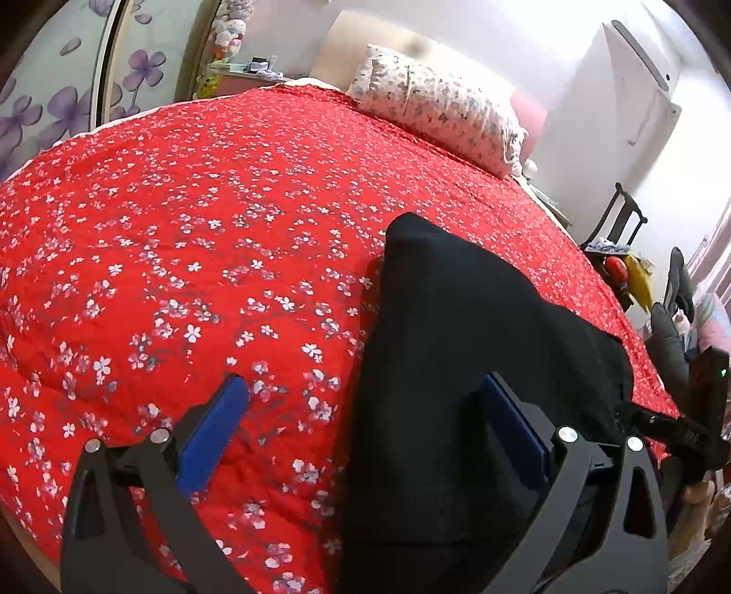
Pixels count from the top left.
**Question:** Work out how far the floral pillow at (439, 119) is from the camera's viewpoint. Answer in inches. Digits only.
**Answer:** 36.3

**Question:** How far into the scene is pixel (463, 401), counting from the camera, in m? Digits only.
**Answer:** 0.110

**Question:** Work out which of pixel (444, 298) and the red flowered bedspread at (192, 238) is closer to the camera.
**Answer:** pixel (444, 298)

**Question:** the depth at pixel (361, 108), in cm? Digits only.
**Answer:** 94.2

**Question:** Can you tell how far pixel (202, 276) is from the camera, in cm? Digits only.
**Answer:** 15.6

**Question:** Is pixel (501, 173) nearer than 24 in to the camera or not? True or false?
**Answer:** false

